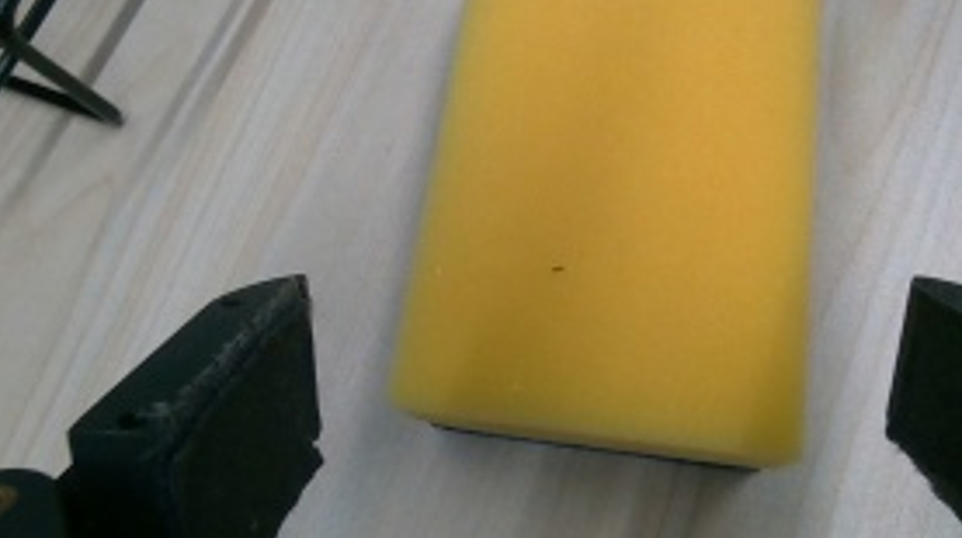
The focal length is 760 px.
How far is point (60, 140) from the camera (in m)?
0.191
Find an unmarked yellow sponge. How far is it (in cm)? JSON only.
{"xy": [619, 168], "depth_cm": 13.5}
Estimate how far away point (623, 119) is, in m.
0.138
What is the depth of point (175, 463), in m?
0.064
